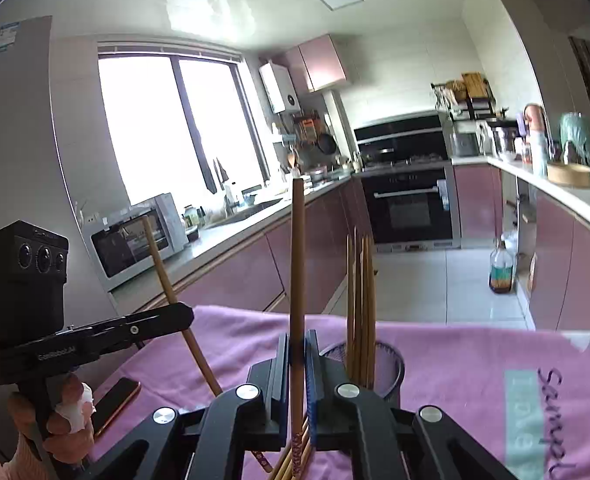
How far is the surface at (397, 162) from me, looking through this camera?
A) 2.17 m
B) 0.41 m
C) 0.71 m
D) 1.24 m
A
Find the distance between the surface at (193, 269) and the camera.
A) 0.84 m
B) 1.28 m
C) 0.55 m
A
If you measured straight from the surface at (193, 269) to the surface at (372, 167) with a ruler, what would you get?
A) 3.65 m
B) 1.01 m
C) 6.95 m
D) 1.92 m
D
